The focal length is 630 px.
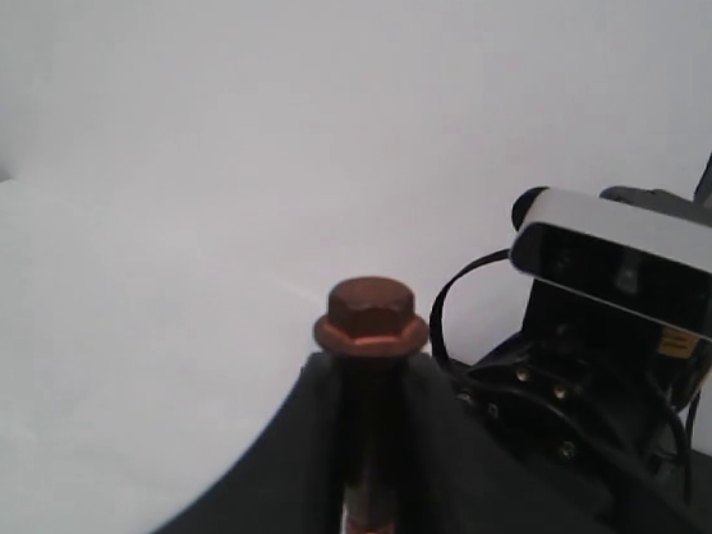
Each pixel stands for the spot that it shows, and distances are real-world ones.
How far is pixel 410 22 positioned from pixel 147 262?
414 millimetres

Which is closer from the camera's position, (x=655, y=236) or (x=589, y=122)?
(x=655, y=236)

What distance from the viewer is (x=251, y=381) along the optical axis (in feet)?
2.043

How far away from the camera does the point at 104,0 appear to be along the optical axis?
718mm

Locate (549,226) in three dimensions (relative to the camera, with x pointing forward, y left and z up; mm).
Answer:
(214, -66, 14)

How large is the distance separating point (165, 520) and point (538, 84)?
0.519 m

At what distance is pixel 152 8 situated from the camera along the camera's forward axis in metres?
0.708

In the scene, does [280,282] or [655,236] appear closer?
[655,236]

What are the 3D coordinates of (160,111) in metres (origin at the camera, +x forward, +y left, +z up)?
(0.751, 0.234, 0.186)

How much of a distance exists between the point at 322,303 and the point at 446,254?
0.169 m

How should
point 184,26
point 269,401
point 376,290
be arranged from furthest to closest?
point 184,26, point 269,401, point 376,290

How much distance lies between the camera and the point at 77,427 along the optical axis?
50.8 cm

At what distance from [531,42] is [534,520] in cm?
63.5

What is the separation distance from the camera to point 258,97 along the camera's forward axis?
2.354 ft

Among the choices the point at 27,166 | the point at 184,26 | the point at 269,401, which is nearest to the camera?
the point at 269,401

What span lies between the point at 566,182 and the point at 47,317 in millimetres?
543

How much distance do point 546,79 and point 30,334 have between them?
1.822ft

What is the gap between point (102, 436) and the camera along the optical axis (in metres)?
0.508

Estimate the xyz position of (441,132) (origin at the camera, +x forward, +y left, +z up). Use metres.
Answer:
(0.683, -0.094, 0.148)

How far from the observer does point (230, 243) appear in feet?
2.614

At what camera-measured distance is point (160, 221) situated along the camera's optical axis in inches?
31.77

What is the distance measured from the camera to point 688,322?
20.2cm

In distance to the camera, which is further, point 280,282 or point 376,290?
point 280,282
